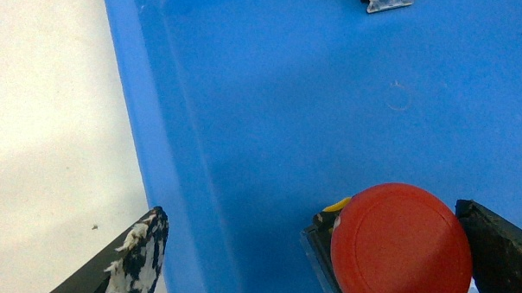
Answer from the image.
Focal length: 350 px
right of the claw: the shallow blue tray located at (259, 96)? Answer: no
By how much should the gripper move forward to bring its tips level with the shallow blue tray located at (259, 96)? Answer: 0.098 m
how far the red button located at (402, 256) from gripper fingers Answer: 0.025 m
